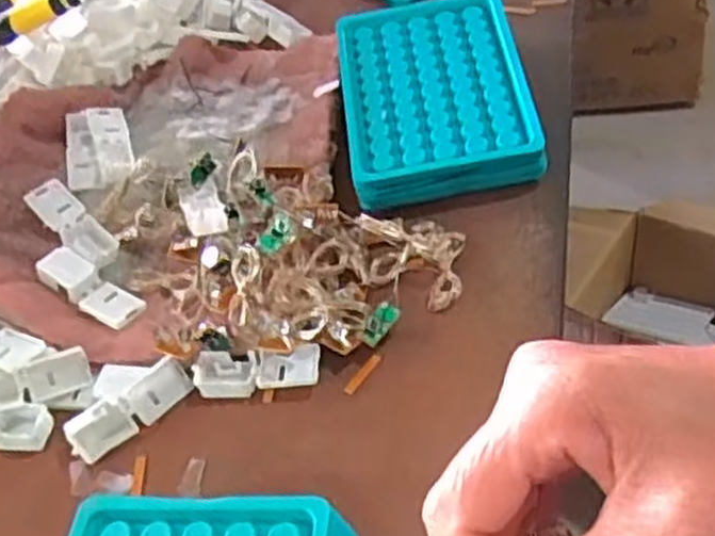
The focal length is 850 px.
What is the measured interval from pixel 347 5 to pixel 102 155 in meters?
0.221

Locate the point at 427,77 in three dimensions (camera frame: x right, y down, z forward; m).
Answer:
(0.038, -0.103, 0.458)

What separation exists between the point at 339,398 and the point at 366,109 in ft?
0.536

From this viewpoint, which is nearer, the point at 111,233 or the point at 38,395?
the point at 38,395

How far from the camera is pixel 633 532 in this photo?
7.72 inches

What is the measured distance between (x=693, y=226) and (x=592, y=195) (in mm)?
301

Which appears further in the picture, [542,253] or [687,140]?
[687,140]

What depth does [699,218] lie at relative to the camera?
1.158 meters

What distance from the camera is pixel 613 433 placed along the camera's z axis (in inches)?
7.98

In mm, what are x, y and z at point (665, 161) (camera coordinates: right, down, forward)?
(508, -176, 1381)

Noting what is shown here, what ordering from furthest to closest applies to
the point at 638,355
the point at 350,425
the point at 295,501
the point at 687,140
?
the point at 687,140 → the point at 350,425 → the point at 295,501 → the point at 638,355

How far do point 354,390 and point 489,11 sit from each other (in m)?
0.241

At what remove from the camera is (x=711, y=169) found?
1365 millimetres

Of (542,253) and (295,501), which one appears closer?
(295,501)

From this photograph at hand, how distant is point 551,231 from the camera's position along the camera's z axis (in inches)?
16.23

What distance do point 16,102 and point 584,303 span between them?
87.2cm

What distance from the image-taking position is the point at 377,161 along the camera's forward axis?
0.430 meters

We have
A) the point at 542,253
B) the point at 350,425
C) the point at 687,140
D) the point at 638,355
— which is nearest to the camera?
the point at 638,355

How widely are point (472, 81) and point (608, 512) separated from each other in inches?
11.53

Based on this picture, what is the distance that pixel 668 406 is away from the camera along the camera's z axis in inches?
8.00

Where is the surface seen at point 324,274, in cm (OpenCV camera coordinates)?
(-1.6, 0.3, 40.4)

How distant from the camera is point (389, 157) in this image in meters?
0.430

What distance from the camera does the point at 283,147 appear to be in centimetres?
46.7
